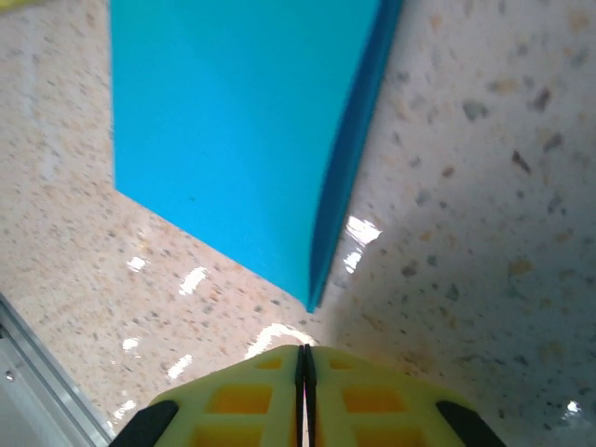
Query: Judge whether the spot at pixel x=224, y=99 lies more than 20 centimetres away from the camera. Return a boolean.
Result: false
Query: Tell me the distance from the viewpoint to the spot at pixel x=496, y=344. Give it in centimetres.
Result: 7.3 centimetres from the camera.
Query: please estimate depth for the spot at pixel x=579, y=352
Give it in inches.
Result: Roughly 2.6 inches from the viewpoint.
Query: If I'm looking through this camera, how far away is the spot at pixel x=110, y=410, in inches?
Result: 8.1 inches from the camera.
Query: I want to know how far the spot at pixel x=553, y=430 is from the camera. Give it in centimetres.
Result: 7.2 centimetres, roughly.
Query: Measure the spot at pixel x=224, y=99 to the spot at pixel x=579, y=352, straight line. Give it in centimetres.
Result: I'd say 9.5 centimetres.
